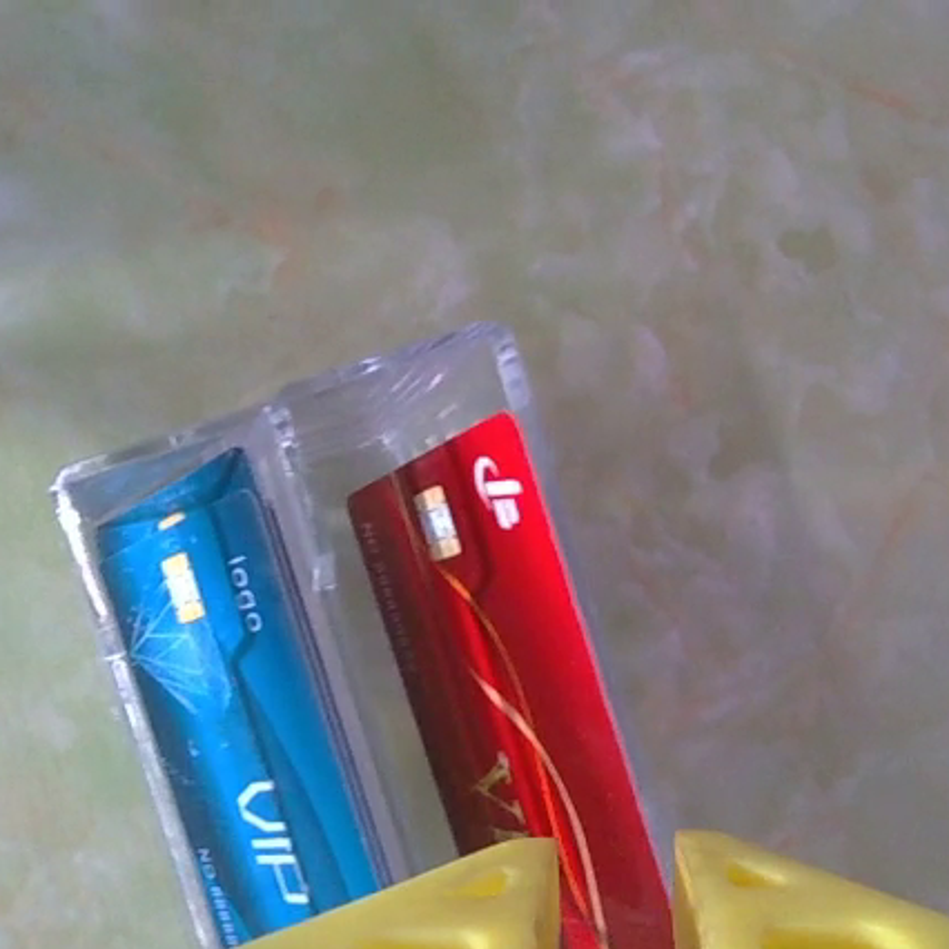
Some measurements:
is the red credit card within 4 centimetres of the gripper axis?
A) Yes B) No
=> A) Yes
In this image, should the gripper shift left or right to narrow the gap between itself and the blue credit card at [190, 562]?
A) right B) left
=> B) left
